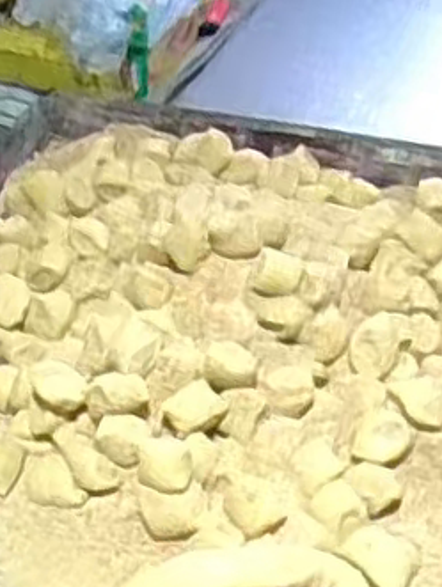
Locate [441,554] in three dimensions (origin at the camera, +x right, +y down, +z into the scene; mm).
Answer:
(136, 162, 641)

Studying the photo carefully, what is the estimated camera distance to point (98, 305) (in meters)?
0.78

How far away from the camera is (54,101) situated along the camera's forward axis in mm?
1006

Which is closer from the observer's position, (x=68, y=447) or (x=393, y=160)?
(x=68, y=447)

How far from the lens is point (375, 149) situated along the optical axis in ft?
2.99

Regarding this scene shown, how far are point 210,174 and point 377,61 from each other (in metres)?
0.46

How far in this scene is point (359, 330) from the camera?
2.365 ft

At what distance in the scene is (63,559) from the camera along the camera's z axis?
25.43 inches

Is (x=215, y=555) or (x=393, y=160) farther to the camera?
(x=393, y=160)

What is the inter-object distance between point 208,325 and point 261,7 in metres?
0.68

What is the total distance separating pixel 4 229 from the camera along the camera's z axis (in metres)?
0.88

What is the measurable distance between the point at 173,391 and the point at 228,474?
6.8 centimetres

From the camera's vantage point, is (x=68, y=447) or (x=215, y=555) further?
(x=68, y=447)

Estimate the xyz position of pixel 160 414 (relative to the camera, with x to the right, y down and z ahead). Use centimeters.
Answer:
(-4.1, 8.2, 68.5)

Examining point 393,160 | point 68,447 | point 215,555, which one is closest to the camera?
point 215,555

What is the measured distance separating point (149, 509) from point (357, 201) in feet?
1.22

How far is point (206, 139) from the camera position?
907 millimetres

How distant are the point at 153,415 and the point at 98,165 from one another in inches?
12.48

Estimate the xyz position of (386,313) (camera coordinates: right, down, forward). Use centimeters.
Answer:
(11.6, 1.4, 73.5)

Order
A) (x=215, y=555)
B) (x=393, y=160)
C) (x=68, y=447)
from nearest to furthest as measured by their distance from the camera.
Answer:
(x=215, y=555) < (x=68, y=447) < (x=393, y=160)

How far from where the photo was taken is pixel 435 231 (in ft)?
2.73

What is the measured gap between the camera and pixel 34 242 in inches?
34.40

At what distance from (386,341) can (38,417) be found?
0.25 metres
